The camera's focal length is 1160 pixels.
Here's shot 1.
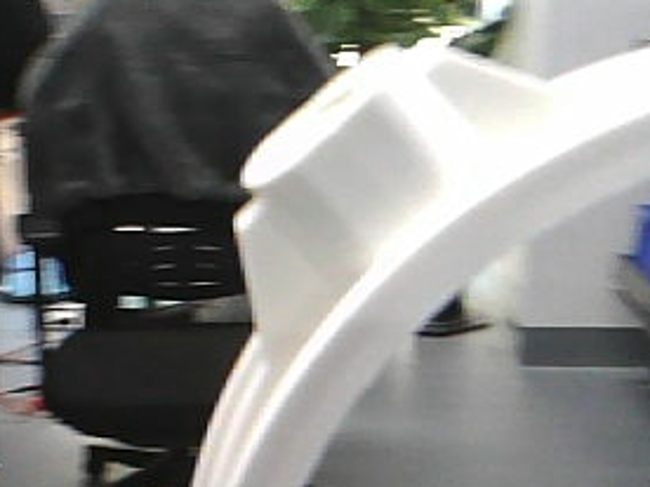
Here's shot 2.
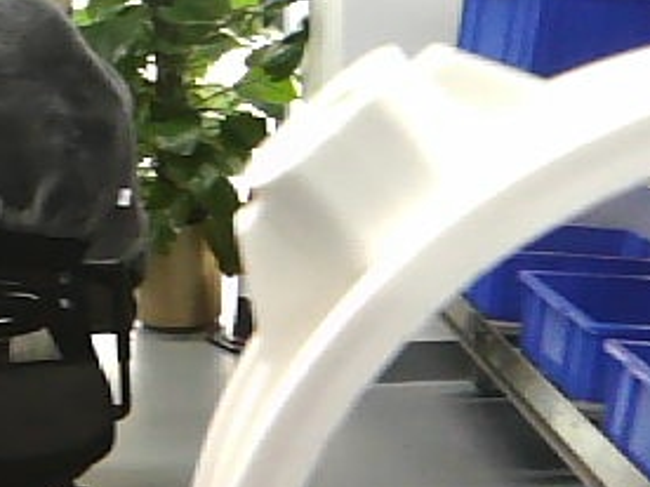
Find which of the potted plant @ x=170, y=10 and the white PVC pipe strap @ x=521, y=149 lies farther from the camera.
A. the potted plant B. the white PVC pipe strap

A

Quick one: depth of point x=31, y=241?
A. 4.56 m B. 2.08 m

B

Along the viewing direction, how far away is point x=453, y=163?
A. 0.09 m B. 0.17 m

A

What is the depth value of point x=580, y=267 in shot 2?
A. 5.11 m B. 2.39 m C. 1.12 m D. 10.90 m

B

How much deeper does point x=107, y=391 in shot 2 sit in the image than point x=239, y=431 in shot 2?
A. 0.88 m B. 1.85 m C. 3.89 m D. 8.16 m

B

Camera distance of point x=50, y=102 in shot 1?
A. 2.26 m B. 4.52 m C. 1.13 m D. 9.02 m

A

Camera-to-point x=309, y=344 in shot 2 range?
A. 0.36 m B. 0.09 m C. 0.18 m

B

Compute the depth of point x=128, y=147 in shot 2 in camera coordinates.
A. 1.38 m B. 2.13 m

B

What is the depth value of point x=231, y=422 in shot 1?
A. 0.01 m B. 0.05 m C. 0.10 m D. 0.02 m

C

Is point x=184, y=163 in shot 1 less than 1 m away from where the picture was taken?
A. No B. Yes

A

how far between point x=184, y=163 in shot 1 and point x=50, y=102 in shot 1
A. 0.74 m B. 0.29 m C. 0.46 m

B

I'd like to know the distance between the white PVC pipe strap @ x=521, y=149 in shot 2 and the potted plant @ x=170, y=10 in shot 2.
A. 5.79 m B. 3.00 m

B

